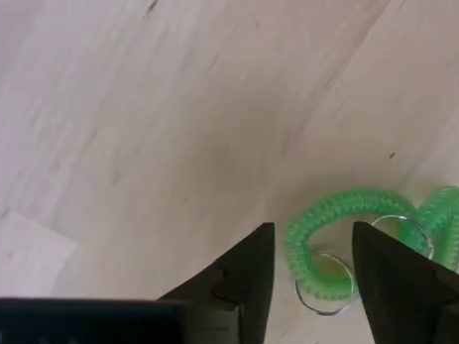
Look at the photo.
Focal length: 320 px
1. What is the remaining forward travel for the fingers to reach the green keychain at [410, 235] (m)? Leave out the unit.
0.008
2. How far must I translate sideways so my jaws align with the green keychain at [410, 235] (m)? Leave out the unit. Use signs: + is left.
-0.040
